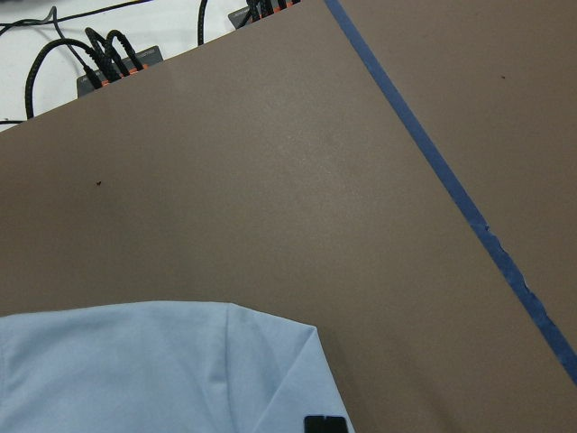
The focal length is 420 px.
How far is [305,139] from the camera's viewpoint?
0.957 feet

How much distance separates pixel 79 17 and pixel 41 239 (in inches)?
12.84

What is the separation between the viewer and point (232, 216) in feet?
0.90

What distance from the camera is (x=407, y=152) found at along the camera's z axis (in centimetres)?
28.1

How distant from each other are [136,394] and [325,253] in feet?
0.45

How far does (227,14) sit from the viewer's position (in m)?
0.45

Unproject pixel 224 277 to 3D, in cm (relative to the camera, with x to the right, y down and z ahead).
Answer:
(-4.1, 3.9, 26.1)

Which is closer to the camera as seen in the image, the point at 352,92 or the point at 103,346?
the point at 103,346

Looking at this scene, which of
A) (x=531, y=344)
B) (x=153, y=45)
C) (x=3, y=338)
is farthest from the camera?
(x=153, y=45)

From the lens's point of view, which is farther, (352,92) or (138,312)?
(352,92)

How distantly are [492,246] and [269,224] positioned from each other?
13.9 cm

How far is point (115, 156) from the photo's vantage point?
0.30 meters

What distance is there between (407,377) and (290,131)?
0.573ft

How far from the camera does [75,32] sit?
47.6 centimetres

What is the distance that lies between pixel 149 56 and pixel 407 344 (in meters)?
0.38

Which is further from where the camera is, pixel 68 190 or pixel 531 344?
pixel 68 190

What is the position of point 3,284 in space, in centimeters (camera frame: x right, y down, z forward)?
(-18.7, 4.5, 27.1)

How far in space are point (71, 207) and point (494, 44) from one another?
0.33m

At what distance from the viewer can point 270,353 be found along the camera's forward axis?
23.7cm

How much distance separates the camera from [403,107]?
0.29m

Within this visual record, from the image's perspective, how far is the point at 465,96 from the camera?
29.3 cm

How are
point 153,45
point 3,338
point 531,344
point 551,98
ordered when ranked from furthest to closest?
point 153,45, point 551,98, point 3,338, point 531,344

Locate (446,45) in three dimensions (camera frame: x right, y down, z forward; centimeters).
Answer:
(11.7, -12.6, 31.0)
